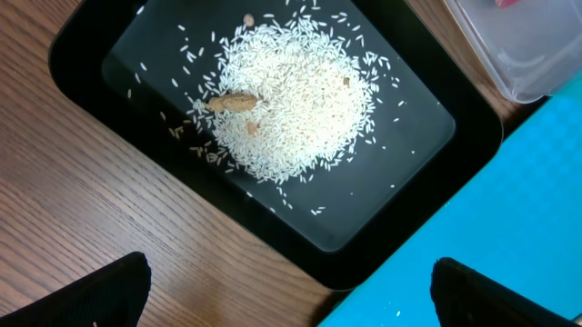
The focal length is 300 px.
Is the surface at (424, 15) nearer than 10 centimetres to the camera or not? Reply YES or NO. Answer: NO
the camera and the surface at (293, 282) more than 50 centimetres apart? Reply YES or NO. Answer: NO
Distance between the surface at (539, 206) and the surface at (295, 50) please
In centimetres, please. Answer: Around 28 centimetres
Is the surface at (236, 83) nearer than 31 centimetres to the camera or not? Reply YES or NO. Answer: YES
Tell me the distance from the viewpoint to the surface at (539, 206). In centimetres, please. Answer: Around 29 centimetres
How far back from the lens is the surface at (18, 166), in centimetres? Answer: Around 22 centimetres
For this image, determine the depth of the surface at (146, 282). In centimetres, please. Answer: Around 9 centimetres
